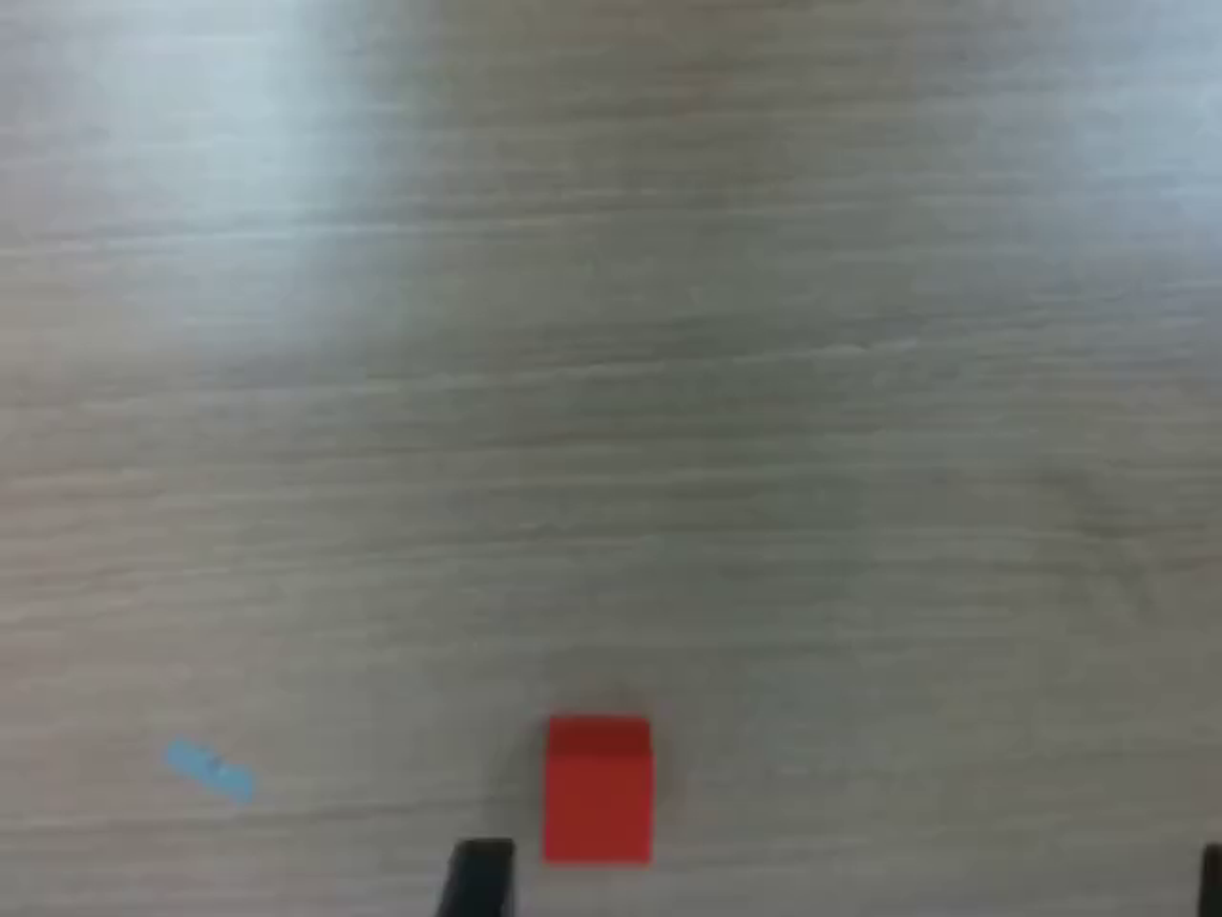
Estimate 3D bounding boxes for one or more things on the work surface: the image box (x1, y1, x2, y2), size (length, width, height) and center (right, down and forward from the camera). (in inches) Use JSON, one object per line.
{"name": "red cube", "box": [544, 716, 653, 865], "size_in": [1.0, 1.0, 1.1], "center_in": [-0.1, 3.0, 10.9]}

